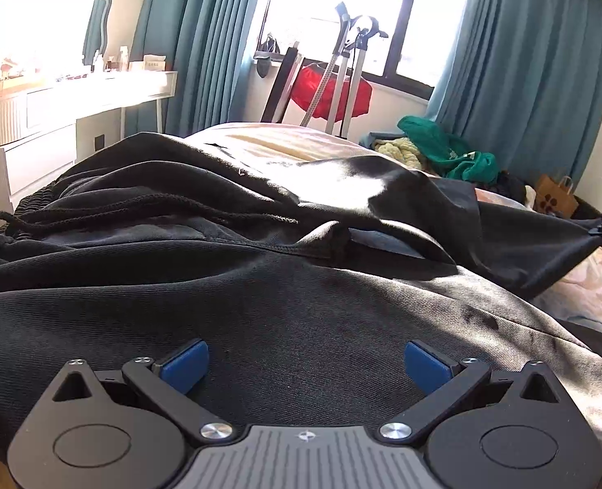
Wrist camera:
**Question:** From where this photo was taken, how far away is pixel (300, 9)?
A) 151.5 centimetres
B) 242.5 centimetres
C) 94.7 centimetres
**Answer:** A)

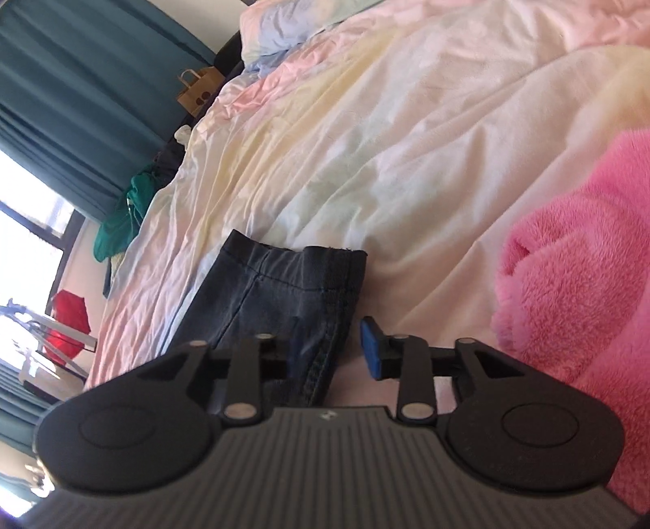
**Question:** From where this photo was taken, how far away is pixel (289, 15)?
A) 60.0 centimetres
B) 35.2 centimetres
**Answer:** A)

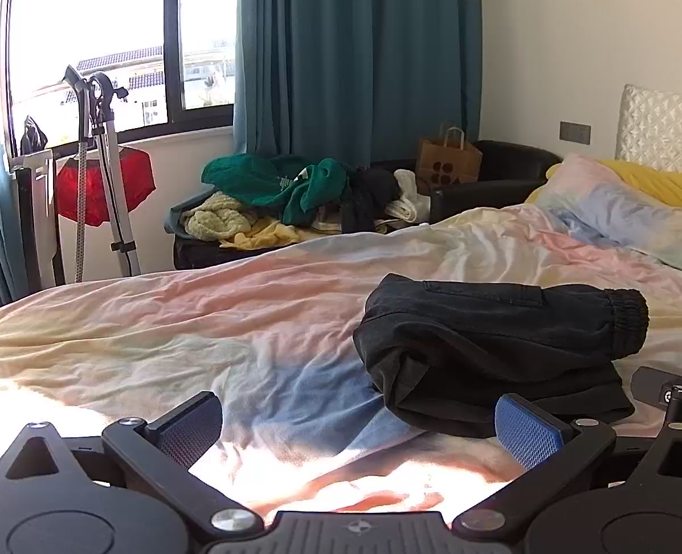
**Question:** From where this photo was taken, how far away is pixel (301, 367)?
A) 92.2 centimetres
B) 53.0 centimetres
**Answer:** B)

